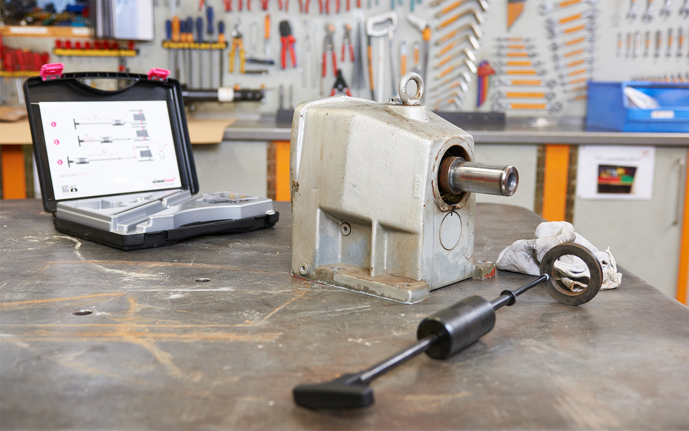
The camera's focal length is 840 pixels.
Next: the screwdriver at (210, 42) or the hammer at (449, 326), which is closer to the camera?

The hammer.

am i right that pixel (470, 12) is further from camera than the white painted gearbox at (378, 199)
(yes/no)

Yes.

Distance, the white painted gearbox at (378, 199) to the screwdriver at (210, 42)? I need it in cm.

185.8 cm.

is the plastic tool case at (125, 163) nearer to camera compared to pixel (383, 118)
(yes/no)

No.

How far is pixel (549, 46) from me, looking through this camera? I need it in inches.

109.0 in.

